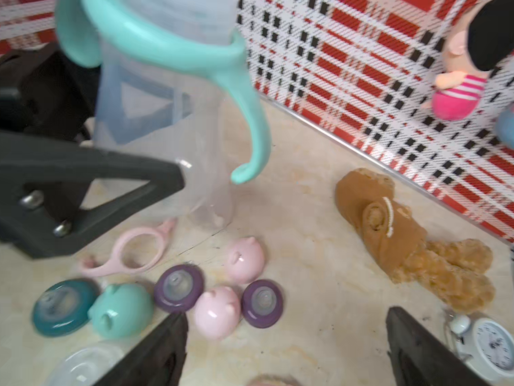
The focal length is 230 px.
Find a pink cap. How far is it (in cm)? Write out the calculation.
Location: (244, 264)
Endpoints: (225, 264), (264, 257)
Size in the image = √((264 - 225)² + (264 - 257)²) = 40 px
Physical size ≈ 6.3 cm
Depth = focal length × physical size / size in the image = 230 × 6.3 / 40 = 36.2 cm
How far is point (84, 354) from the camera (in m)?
0.289
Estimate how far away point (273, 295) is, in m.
0.362
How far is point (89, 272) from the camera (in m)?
0.334
